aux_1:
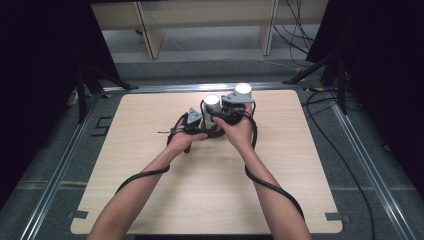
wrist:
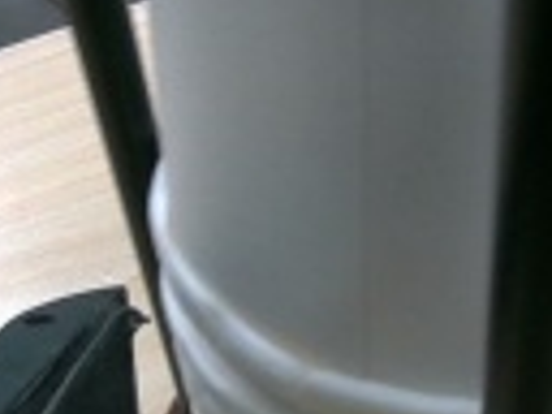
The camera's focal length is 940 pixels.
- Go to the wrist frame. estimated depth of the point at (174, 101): 0.068 m
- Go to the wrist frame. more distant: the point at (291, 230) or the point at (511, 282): The point at (291, 230)
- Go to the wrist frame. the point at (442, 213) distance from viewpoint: 0.064 m
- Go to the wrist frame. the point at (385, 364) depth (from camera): 0.064 m
